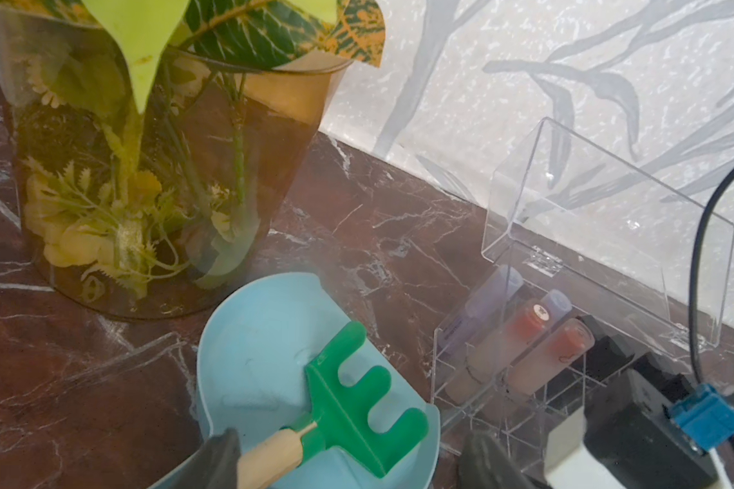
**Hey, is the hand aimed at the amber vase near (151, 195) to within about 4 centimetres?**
No

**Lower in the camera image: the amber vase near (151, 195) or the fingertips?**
The fingertips

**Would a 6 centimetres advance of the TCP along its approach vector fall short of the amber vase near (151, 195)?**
Yes

